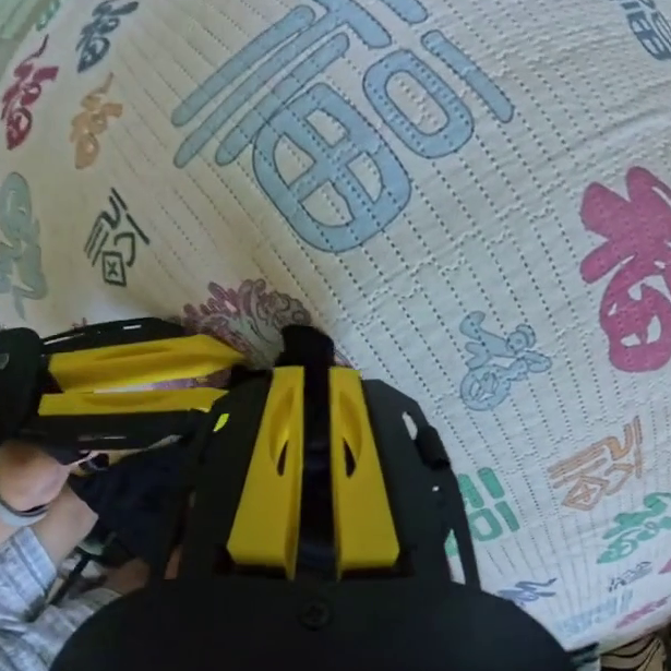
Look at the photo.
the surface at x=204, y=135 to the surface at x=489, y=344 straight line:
20 cm
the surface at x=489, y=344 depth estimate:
15 cm
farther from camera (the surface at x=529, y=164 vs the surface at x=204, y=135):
the surface at x=204, y=135
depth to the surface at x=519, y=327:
15 cm
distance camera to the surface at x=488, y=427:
17 cm
